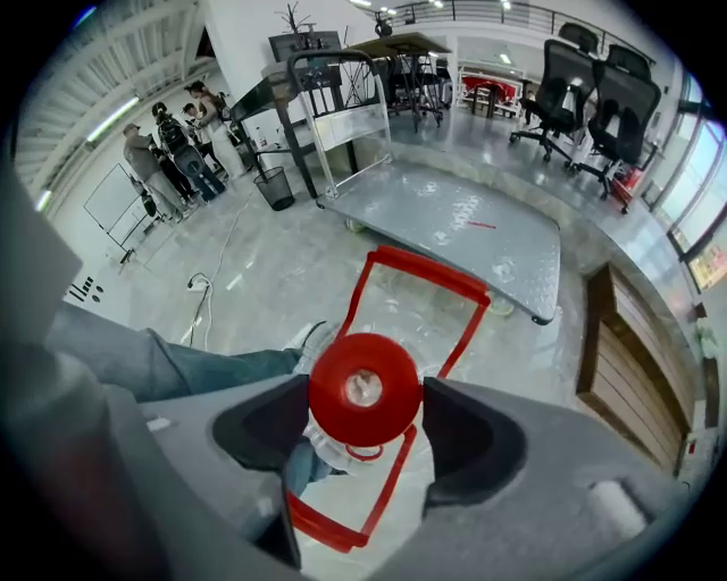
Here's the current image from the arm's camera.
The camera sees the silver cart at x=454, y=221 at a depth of 23.6 inches.
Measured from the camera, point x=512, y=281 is 17.4 inches away.
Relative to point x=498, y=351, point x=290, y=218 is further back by 21.6 inches.
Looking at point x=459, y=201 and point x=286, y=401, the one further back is point x=459, y=201.
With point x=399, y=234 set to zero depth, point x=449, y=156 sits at 5.7 inches.
